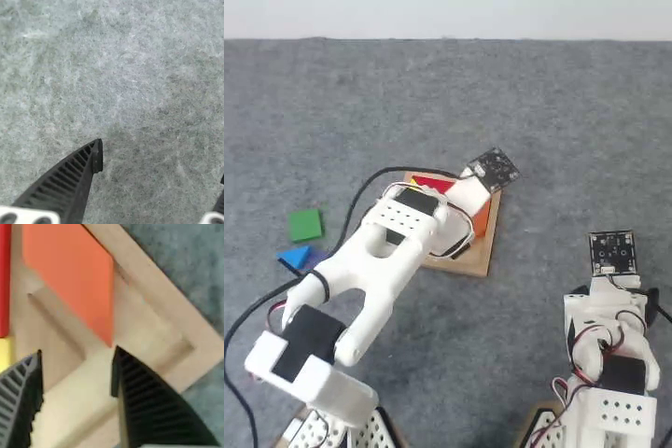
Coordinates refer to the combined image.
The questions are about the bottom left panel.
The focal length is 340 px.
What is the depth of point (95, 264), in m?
0.135
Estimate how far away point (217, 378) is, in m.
0.142
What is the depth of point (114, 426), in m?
0.147
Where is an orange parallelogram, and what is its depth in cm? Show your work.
Position in the image: (66, 252)
Opposite edges: (42, 279), (91, 234)
Size in the image = √((91 - 42)² + (279 - 234)²) = 67 px
Physical size ≈ 2.7 cm
Distance from the camera = focal length × physical size / size in the image = 340 × 2.7 / 67 = 13.7 cm
